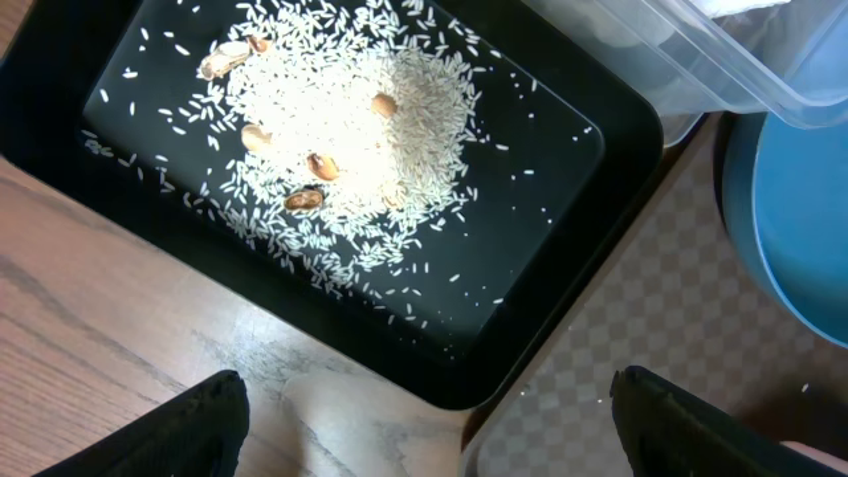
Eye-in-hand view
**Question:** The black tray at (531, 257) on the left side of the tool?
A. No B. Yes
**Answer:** A

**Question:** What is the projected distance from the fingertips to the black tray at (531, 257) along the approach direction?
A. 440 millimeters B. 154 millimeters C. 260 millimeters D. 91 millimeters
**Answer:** B

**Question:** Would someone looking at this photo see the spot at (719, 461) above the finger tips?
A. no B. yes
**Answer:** A

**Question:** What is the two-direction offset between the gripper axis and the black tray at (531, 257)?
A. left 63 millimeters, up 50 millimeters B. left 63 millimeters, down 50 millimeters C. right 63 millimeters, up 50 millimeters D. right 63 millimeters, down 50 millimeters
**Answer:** D

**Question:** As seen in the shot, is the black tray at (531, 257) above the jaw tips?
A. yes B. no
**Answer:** A

